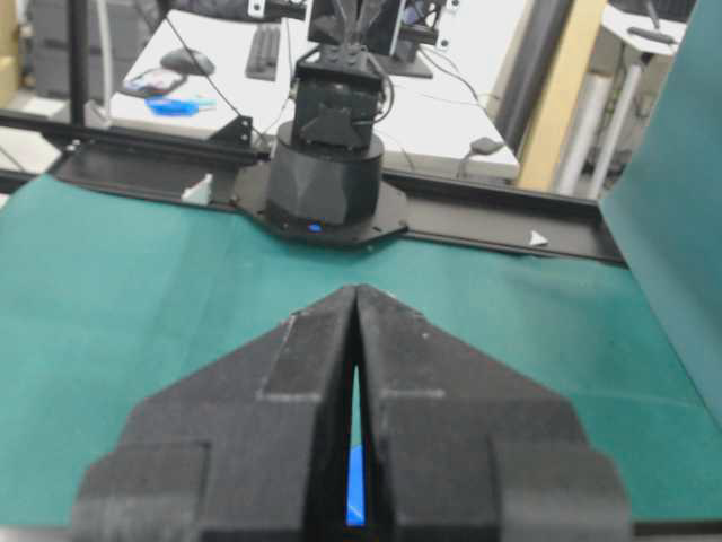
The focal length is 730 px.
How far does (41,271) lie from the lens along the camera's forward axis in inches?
26.13

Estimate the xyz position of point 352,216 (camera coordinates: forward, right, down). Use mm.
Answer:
(799, -4, -71)

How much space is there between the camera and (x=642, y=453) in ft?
1.905

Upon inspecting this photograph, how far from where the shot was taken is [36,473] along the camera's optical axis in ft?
1.530

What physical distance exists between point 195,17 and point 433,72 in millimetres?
559

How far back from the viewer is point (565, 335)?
71.3 cm

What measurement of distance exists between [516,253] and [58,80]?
2656 mm

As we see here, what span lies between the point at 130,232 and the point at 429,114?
714 millimetres

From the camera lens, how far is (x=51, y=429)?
0.501 metres

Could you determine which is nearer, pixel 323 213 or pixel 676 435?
pixel 676 435

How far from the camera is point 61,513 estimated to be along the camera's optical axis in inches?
17.50

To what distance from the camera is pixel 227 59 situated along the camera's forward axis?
1.413 metres

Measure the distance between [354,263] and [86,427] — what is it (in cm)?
34.1

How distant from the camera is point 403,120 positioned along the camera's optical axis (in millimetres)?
1265

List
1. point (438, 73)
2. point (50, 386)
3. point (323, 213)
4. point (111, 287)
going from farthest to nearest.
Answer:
point (438, 73), point (323, 213), point (111, 287), point (50, 386)

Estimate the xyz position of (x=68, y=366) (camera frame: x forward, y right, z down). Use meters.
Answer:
(0.560, -0.220, 0.065)

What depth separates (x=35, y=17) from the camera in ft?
9.356

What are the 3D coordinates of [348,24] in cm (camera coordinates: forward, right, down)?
(67.9, -0.8, -23.8)

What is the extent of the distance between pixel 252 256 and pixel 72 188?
0.235 meters

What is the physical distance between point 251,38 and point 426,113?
485 mm

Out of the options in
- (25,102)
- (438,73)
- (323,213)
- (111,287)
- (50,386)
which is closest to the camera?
(50,386)

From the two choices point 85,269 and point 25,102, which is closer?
point 85,269

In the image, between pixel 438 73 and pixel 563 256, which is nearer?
pixel 563 256
